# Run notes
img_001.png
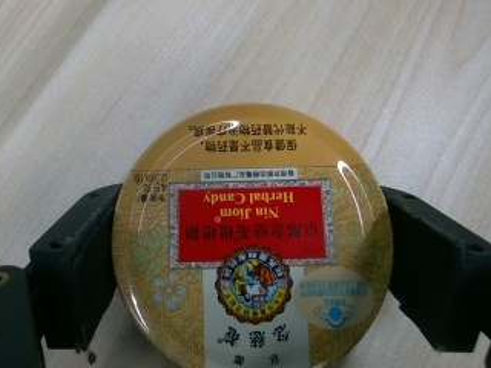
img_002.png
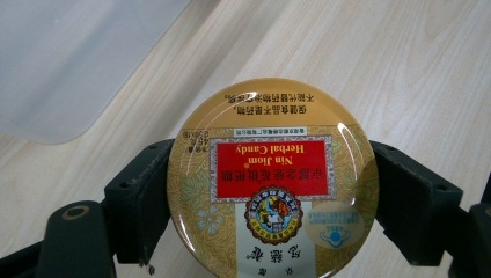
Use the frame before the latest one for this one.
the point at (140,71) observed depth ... 113 millimetres
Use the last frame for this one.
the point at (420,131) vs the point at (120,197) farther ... the point at (420,131)
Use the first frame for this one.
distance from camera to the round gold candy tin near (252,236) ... 72 millimetres
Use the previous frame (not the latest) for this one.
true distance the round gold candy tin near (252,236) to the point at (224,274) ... 10 millimetres
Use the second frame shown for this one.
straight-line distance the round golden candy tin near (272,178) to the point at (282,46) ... 130 millimetres
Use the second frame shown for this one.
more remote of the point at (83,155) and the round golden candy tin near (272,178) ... the point at (83,155)
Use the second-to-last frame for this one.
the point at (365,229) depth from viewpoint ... 76 millimetres
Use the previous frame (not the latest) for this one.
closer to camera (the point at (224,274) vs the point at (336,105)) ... the point at (224,274)
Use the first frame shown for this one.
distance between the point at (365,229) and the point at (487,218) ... 68 millimetres
